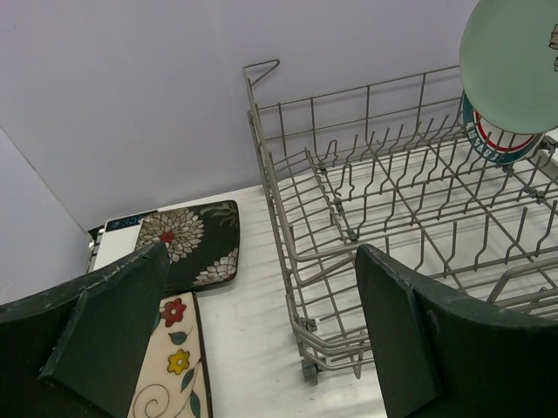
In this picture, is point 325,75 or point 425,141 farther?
point 425,141

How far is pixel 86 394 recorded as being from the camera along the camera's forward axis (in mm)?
86

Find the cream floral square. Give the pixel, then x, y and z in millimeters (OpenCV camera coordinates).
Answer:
(170, 366), at (-140, 211, 466)

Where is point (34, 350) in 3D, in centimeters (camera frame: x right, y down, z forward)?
(-4.8, 2.8, 6.8)

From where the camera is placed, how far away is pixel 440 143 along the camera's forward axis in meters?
0.673

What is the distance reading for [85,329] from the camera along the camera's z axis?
0.282ft

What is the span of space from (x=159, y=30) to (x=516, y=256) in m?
0.620

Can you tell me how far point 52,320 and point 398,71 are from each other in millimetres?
680

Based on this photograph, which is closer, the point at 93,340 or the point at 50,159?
the point at 93,340

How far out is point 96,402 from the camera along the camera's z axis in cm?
9.2

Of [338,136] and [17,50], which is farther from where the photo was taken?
[338,136]

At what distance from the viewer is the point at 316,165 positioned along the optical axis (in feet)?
2.265

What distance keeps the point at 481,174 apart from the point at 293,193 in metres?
0.334

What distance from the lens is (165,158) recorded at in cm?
65.7

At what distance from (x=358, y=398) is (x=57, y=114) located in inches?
24.46

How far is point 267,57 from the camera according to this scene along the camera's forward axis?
568 millimetres

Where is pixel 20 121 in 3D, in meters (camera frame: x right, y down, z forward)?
(-0.415, -0.150, 0.558)

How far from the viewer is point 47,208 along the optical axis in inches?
24.36
